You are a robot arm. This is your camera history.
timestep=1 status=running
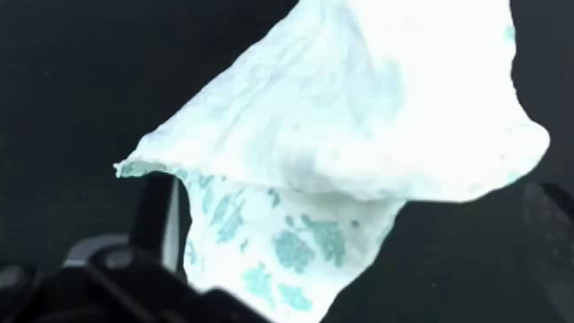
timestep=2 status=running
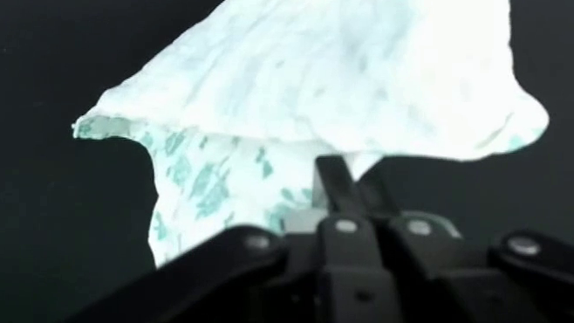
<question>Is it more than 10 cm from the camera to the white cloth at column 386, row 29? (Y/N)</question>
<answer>Y.</answer>
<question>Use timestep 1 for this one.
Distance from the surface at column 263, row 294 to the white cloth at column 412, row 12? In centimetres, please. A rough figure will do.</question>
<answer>10</answer>
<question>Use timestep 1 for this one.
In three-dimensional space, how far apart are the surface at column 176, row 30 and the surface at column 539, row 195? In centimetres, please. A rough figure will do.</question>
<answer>24</answer>
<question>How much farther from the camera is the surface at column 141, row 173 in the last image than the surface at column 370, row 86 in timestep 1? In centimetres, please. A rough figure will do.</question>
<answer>18</answer>
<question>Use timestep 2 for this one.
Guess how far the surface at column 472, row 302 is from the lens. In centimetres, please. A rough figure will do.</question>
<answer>10</answer>
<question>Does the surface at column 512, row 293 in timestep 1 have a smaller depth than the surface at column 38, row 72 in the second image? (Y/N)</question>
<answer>N.</answer>
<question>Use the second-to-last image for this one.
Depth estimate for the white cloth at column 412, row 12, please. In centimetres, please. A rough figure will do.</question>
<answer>19</answer>
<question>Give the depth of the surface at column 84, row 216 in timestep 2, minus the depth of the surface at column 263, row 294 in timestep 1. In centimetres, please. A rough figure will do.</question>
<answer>16</answer>
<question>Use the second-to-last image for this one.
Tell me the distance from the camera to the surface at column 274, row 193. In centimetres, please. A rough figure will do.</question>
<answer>22</answer>
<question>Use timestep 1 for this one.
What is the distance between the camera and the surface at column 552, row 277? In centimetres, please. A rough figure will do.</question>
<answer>15</answer>
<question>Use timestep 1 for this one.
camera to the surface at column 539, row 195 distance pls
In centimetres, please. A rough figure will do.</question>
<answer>16</answer>
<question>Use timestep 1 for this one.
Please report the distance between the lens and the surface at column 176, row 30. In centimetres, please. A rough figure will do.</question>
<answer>35</answer>
